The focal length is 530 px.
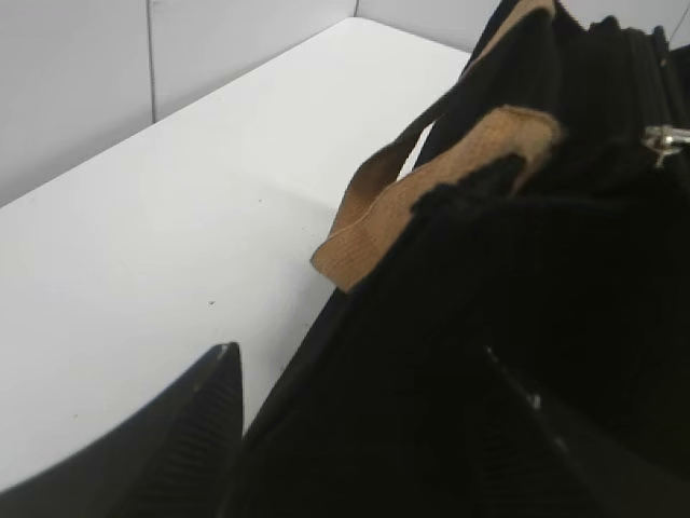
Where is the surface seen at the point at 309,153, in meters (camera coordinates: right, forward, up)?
(-0.035, 0.486, 0.082)

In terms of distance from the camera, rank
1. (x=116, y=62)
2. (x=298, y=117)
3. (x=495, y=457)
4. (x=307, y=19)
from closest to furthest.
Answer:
(x=495, y=457) → (x=116, y=62) → (x=298, y=117) → (x=307, y=19)

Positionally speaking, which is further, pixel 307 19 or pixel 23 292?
pixel 307 19

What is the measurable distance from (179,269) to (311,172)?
160mm

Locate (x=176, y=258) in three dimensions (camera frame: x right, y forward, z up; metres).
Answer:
(-0.115, 0.356, -0.010)

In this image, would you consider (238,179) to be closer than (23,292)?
No

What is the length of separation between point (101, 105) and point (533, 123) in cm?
39.2

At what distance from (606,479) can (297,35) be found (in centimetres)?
66.5

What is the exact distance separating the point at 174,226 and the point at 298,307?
0.363 feet

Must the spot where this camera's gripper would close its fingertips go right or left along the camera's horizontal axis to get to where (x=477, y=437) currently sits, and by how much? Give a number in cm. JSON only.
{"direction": "right", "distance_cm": 2.5}

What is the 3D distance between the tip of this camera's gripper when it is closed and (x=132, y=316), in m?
0.234

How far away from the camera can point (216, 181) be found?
42.7 centimetres

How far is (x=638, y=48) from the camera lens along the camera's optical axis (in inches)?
7.06

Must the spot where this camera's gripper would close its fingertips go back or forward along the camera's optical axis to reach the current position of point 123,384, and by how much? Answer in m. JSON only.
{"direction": "forward", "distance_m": 0.161}

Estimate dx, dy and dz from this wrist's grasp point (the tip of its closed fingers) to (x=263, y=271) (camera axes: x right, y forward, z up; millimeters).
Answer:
(-60, 245, 13)

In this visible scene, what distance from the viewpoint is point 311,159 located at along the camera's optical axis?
18.90 inches

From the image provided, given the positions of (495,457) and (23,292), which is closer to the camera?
(495,457)

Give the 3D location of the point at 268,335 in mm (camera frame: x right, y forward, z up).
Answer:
(-49, 326, -57)

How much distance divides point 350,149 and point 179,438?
44.3cm

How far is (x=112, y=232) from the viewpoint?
0.362 metres

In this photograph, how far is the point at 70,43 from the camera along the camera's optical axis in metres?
0.378

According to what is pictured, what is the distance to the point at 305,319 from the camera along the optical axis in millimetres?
341

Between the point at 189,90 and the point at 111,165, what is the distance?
14.0 cm

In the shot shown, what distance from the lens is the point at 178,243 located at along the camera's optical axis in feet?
1.204

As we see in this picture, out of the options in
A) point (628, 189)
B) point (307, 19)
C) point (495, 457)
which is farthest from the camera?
point (307, 19)

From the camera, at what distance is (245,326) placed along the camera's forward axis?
327 millimetres

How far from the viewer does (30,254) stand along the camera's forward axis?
33.3 cm
